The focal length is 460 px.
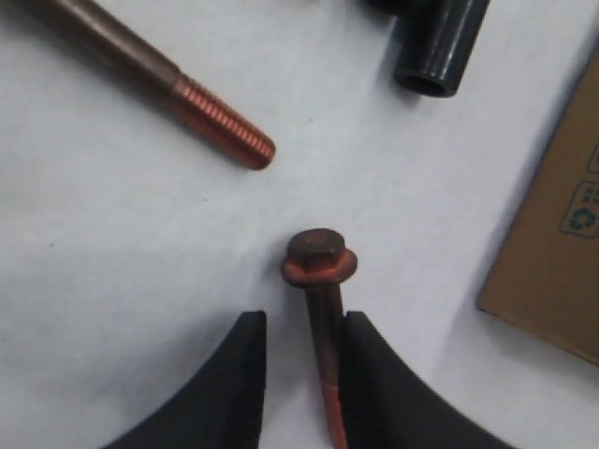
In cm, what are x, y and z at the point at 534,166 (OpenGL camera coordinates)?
(8.0, 1.4, -16.1)

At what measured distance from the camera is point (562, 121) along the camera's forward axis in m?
0.164

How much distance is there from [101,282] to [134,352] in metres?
0.020

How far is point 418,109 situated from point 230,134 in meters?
0.059

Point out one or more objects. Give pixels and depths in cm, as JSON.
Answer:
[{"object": "box wall", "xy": [552, 243], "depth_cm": 15.2}]

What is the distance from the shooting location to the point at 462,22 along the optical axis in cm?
12.0

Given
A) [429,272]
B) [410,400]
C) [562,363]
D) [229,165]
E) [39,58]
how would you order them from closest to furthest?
[410,400]
[39,58]
[229,165]
[429,272]
[562,363]

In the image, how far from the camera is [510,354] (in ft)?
0.574

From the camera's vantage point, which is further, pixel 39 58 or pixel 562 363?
pixel 562 363

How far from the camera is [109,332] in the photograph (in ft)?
0.360

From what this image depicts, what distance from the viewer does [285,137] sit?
12.0 cm

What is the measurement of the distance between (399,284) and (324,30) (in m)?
0.079

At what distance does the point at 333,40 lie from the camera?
0.120 meters

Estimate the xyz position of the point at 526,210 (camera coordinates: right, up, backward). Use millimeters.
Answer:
(78, -1, -163)

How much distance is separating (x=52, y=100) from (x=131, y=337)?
5.7 cm

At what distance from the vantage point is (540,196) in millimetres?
161

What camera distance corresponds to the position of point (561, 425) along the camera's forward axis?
20.0cm

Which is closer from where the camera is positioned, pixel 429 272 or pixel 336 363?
pixel 336 363
